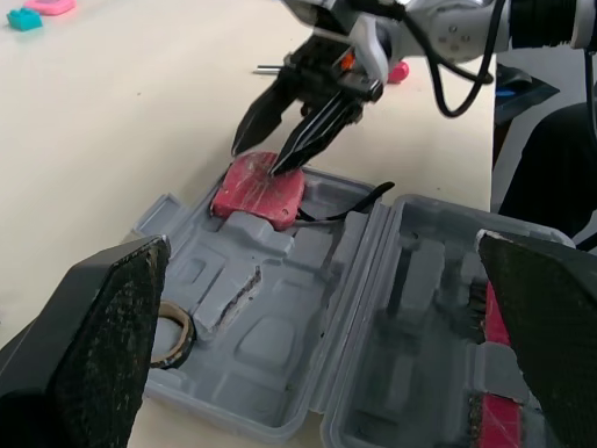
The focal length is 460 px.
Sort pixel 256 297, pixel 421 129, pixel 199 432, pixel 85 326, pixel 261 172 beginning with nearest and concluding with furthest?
pixel 85 326 < pixel 199 432 < pixel 256 297 < pixel 261 172 < pixel 421 129

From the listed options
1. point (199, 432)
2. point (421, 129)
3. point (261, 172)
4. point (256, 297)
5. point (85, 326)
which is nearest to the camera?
point (85, 326)

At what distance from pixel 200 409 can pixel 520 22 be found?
30.4 cm

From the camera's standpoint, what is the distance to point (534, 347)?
8.5cm

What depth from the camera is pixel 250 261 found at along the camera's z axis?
0.958 ft

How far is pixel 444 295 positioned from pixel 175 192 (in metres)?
0.210

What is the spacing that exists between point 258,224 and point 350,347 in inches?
4.14

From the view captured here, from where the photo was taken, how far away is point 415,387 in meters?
0.231

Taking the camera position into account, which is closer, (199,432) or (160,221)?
(199,432)

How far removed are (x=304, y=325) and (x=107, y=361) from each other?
0.633 feet

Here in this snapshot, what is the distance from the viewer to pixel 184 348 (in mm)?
236

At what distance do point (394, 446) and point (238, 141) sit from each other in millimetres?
218

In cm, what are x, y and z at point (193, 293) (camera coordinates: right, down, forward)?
(-6.2, 4.1, 27.1)

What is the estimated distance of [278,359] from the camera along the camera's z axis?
0.240m

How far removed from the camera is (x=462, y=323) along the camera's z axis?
25.8 cm

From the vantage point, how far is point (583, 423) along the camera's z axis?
0.072 metres

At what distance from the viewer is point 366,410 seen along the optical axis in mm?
221

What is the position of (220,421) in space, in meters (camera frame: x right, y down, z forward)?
(-0.036, 0.090, 0.211)

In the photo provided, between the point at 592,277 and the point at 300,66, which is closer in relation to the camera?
the point at 592,277

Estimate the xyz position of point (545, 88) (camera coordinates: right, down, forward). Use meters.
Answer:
(0.511, -0.280, 0.948)

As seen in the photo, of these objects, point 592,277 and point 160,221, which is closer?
point 592,277

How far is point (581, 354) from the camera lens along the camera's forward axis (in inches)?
2.81

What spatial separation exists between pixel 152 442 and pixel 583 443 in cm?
19.4
